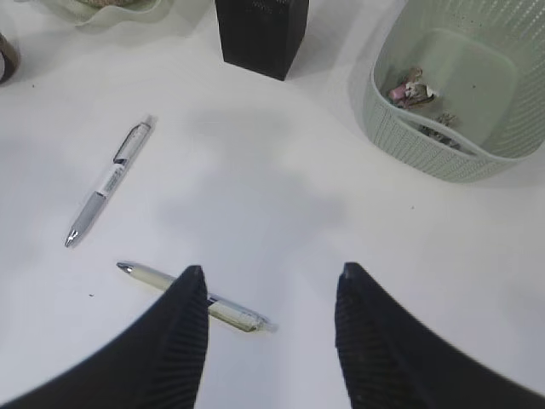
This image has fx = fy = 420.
fingertip approach distance the silver pen at pixel (109, 181) - 268 mm
in-plane offset from the gripper's centerline to the green pen at pixel (153, 278) - 98 mm to the left, 150 mm down
lateral gap from the gripper to the silver pen at pixel (109, 181) - 147 mm to the left
lateral correction for the basket at pixel (401, 141) - 121 mm to the right
forward reach from fingertips to the basket at pixel (401, 141) - 251 mm
